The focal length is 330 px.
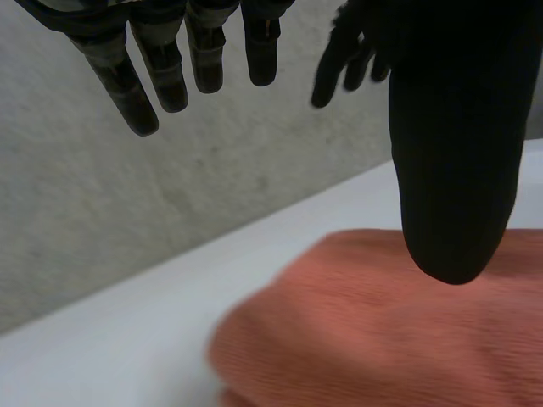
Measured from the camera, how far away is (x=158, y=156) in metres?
0.61

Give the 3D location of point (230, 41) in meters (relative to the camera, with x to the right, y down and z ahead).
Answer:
(-0.084, -0.332, 0.664)

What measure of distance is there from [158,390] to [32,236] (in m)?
0.39

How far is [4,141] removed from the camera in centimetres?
50.2

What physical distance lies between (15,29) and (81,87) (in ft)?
0.37

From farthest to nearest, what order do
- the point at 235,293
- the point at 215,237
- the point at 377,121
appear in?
the point at 377,121
the point at 215,237
the point at 235,293

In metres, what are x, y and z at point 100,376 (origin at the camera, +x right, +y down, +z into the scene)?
(-0.170, 0.170, 0.327)

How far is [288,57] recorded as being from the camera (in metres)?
0.73

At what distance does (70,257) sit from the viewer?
1.805 ft

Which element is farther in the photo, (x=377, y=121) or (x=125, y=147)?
(x=377, y=121)

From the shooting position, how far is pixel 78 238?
1.819 feet

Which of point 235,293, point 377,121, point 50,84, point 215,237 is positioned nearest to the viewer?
point 235,293

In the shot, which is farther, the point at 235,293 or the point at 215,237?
the point at 215,237

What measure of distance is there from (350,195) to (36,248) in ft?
1.86

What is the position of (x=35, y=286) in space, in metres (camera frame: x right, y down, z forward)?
(-0.380, 0.128, 0.528)

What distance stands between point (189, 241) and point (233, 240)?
0.09 metres

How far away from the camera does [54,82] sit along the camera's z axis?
52.9 cm

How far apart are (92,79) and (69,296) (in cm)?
36.5

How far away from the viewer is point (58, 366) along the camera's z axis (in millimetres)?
370

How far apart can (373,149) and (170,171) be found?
0.52m

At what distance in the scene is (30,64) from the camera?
513 millimetres

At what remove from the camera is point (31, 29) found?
51.2 cm

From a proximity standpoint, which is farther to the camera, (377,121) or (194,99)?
(377,121)
